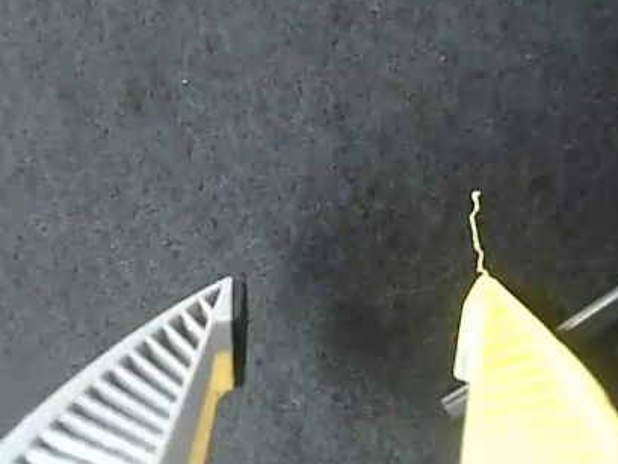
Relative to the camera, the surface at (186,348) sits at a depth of 4.2 inches.
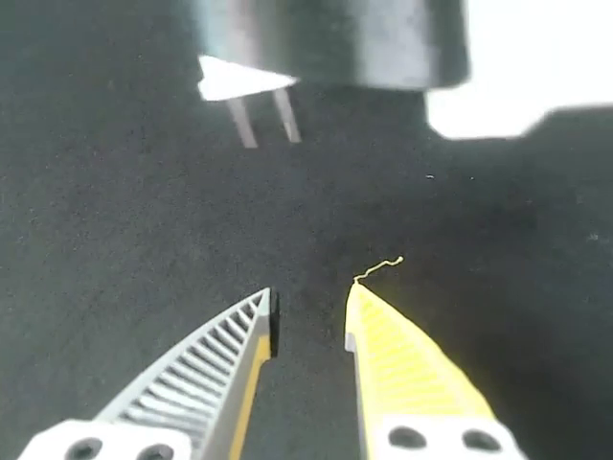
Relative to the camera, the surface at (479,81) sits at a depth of 8.3 inches.
